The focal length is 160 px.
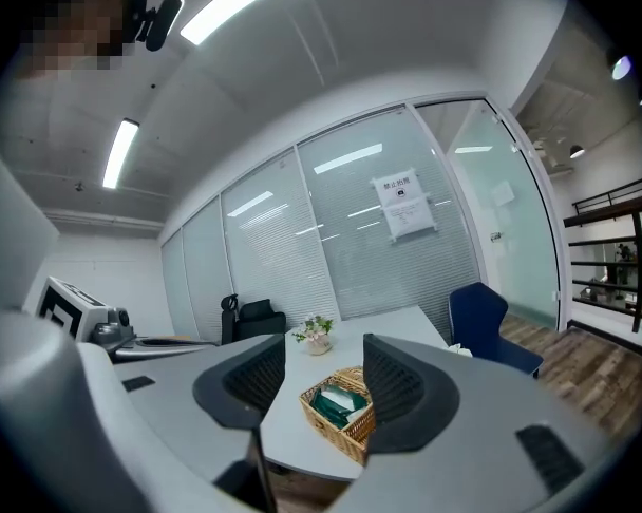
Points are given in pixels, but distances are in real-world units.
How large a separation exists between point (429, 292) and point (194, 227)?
2.784 metres

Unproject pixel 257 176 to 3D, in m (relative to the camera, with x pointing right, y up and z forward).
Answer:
(-0.673, 0.842, 1.520)

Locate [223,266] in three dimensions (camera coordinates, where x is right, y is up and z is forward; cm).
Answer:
(-110.3, -11.3, 164.2)

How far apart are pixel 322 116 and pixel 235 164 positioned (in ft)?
3.697

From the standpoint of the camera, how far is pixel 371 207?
3.711ft

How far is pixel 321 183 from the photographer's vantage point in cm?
126.9

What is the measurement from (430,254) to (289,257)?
3.546 ft

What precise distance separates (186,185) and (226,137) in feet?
3.546

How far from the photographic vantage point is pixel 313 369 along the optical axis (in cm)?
59.9

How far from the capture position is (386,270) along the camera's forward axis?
1085mm

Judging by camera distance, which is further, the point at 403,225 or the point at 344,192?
the point at 344,192

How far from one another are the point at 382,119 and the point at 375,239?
3.530 ft

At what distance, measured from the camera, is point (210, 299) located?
1.728 m

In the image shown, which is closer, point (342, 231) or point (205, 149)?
point (342, 231)

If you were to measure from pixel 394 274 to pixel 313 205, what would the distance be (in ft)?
2.742

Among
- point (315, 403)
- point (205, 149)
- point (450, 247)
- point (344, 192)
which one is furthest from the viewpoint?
point (205, 149)

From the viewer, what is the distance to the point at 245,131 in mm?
1615

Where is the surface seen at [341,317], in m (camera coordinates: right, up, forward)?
(0.159, -0.468, 1.183)

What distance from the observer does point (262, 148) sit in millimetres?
1502

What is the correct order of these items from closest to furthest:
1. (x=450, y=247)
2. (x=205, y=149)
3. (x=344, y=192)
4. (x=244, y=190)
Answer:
(x=450, y=247)
(x=344, y=192)
(x=244, y=190)
(x=205, y=149)

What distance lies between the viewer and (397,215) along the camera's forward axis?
105.3 cm

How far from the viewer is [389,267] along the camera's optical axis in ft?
3.544

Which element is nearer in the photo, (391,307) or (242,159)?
(391,307)
